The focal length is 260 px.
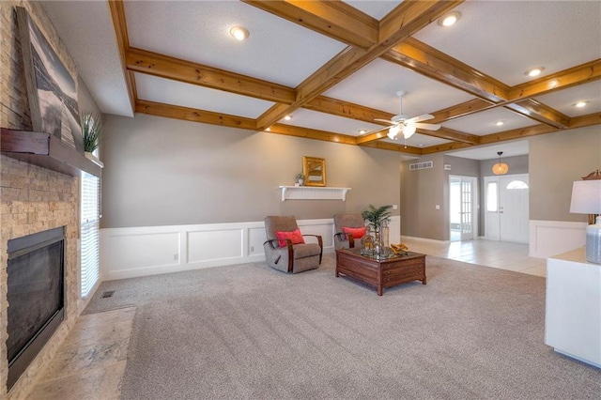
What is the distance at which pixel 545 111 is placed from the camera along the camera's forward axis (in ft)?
14.8

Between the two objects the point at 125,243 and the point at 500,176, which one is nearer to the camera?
the point at 125,243

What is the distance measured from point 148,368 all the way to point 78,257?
1.65 meters

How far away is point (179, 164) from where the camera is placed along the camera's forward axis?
4.58m

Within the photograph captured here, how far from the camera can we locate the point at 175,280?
13.3ft

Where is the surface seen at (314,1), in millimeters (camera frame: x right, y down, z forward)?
(107, -1561, 2076)

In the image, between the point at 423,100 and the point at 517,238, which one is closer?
the point at 423,100

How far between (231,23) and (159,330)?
115 inches

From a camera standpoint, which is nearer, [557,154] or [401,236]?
[557,154]

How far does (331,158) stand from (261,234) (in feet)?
8.03

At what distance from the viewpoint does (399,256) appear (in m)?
3.72

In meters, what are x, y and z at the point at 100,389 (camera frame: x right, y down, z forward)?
(-1.31, 1.24, 1.74)

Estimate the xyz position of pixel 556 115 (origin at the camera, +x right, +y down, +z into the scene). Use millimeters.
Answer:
(4627, -1520, 4777)

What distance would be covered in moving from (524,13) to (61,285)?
4.67 meters

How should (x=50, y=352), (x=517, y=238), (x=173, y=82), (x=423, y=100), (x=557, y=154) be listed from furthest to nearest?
(x=517, y=238) → (x=557, y=154) → (x=423, y=100) → (x=173, y=82) → (x=50, y=352)

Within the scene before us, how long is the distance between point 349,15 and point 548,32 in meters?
1.98

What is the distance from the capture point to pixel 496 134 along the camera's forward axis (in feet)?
20.2

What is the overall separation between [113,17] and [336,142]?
4.88 metres

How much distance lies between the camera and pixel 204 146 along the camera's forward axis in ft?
15.7

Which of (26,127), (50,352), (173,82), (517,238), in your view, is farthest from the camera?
(517,238)

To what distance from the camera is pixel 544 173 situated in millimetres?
5500

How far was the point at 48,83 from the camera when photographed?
189cm

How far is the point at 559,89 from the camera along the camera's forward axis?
3424mm
